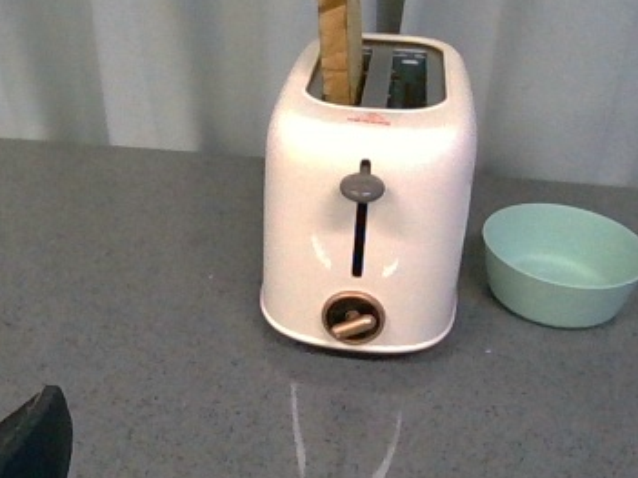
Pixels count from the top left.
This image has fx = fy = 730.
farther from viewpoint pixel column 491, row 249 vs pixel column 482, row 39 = pixel column 482, row 39
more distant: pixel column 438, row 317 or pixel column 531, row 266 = pixel column 531, row 266
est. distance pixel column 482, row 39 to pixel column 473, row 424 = 40 centimeters
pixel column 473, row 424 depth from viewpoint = 43 centimeters
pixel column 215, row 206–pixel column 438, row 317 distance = 28 centimeters
